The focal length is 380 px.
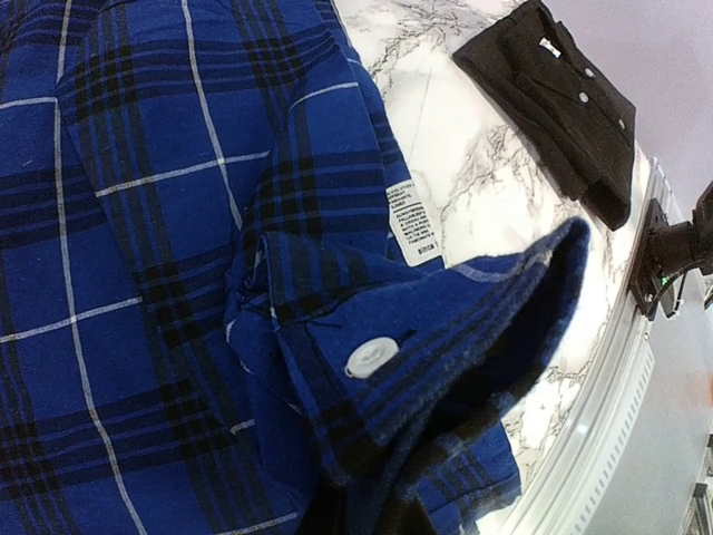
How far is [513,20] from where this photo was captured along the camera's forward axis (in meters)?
0.322

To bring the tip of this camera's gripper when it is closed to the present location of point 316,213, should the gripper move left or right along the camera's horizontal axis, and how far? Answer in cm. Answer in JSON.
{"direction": "left", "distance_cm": 2.3}

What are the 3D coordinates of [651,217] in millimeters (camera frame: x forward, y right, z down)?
(411, 398, -79)

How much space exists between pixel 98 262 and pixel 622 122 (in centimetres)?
51.8

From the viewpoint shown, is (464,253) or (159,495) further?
(464,253)

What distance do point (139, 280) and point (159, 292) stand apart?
12 millimetres

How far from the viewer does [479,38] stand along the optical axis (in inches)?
11.80

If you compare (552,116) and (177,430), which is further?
(552,116)

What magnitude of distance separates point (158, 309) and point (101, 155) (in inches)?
3.51

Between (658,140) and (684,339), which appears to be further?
(658,140)

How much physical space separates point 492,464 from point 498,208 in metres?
0.185

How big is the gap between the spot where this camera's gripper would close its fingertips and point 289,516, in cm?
10.9

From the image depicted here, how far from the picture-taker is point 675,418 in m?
0.386

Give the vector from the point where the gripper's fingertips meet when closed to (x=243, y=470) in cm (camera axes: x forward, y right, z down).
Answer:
(7.1, -6.1, 4.4)

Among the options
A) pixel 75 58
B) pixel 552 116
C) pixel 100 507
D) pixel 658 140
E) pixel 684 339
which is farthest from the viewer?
pixel 658 140

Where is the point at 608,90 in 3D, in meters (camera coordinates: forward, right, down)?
(0.380, 0.321, -0.241)

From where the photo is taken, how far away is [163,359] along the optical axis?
0.161 metres

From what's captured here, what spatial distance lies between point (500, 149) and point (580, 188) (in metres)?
0.088

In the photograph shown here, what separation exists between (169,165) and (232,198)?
39mm

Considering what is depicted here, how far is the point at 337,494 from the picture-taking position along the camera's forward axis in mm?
70

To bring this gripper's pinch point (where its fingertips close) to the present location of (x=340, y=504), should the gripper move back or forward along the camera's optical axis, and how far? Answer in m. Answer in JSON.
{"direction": "back", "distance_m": 0.026}

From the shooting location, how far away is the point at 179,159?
6.94 inches

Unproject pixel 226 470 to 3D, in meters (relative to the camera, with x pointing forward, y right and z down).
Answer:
(0.160, -0.068, 0.097)

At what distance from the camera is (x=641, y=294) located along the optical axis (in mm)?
356

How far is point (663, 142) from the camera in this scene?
462 millimetres

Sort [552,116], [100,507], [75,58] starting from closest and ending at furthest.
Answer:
[100,507]
[75,58]
[552,116]

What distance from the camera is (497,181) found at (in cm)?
28.3
